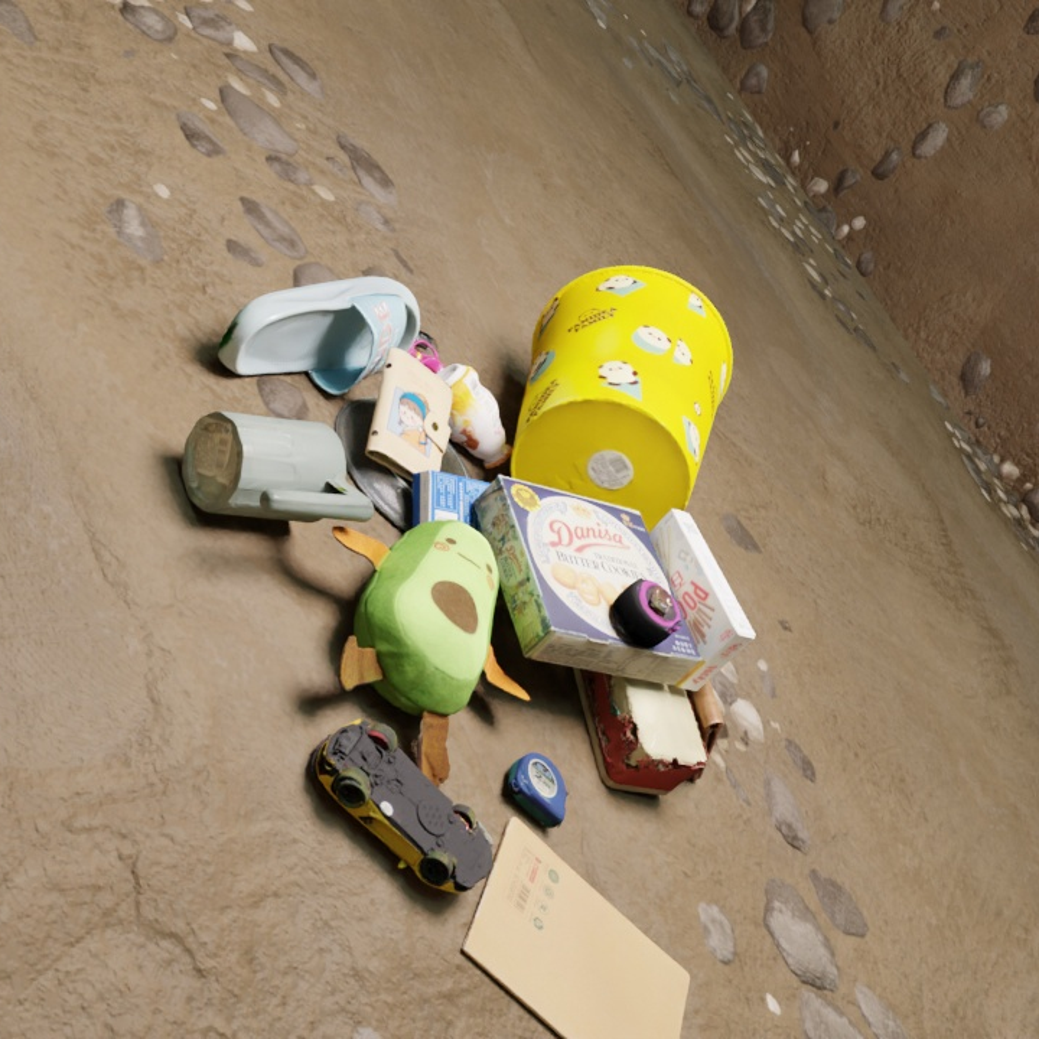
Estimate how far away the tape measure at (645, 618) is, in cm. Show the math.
Edges: (619, 636), (670, 593)
True span ≈ 5.8 cm
Span in pixels = √((670 - 619)² + (636 - 593)²) = 67 px
Focal length ≈ 1320 px
Depth = focal length × true span / span in pixels = 1320 × 5.8 / 67 = 114.3 cm
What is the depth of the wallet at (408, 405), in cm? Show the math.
Edges: (424, 366), (400, 475)
True span ≈ 10.5 cm
Span in pixels = √((424 - 400)² + (475 - 366)²) = 112 px
Depth = focal length × true span / span in pixels = 1320 × 10.5 / 112 = 123.8 cm
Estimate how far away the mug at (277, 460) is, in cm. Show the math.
Edges: (183, 486), (372, 503)
True span ≈ 14.9 cm
Span in pixels = √((372 - 183)² + (503 - 486)²) = 190 px
Depth = focal length × true span / span in pixels = 1320 × 14.9 / 190 = 103.5 cm
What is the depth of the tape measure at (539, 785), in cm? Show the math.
Edges: (539, 753), (539, 826)
True span ≈ 6.1 cm
Span in pixels = 826 - 753 = 73 px
Depth = focal length × true span / span in pixels = 1320 × 6.1 / 73 = 110.3 cm
